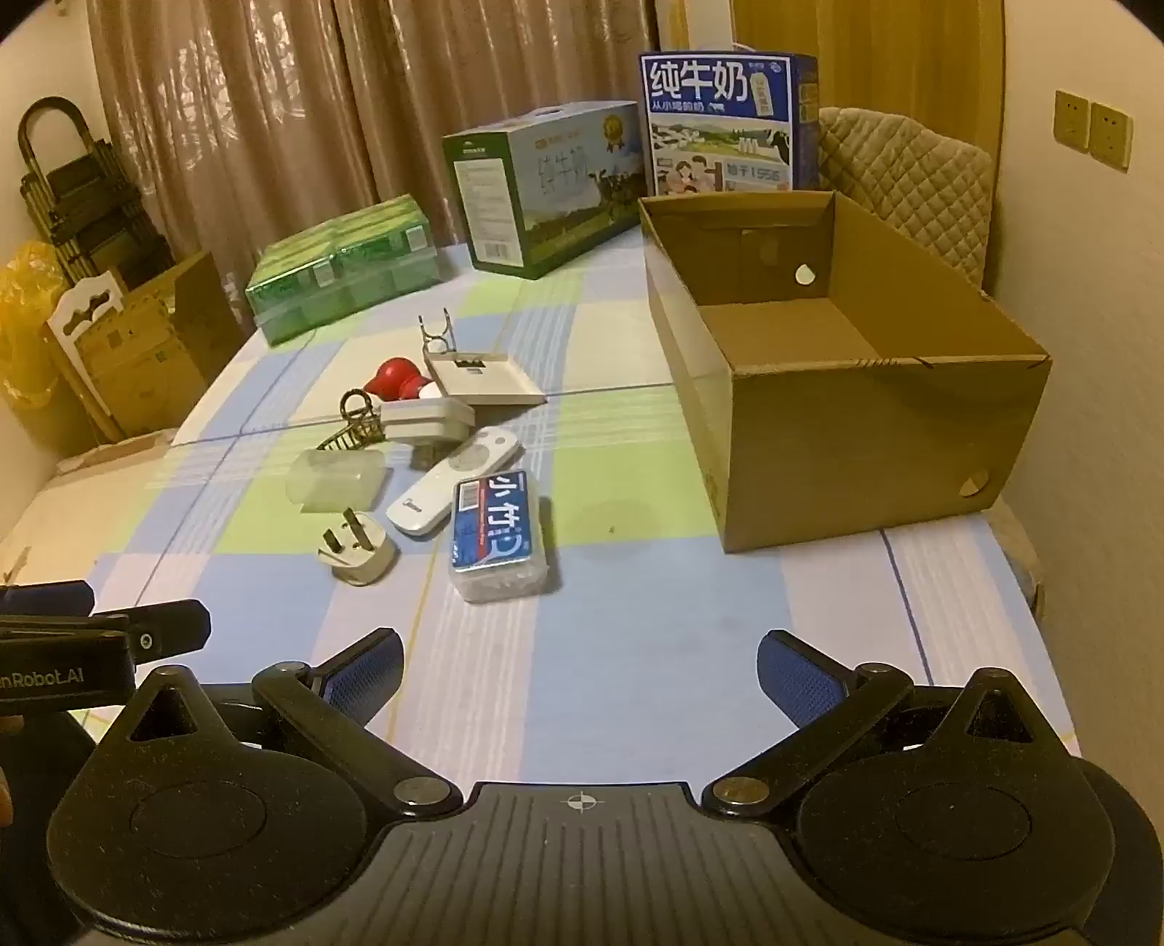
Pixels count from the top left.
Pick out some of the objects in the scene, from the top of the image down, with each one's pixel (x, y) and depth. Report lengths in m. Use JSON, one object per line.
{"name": "blue milk carton box", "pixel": [716, 121], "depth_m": 0.559}
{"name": "green milk carton box", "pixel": [537, 190], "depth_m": 0.585}
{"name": "green tissue pack", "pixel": [332, 270], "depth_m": 0.613}
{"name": "brown cardboard box", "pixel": [151, 360], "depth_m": 1.005}
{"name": "brown cardboard box", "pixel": [833, 375], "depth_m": 0.235}
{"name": "red ball", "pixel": [391, 376], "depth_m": 0.466}
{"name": "white tray", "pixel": [473, 378], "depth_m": 0.467}
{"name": "red ball", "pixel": [410, 388], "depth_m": 0.460}
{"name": "clear plastic container", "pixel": [327, 480], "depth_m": 0.387}
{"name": "white remote control", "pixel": [425, 504], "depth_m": 0.374}
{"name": "white plug adapter", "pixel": [358, 550], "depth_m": 0.344}
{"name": "clear plastic container", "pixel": [497, 552], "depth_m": 0.312}

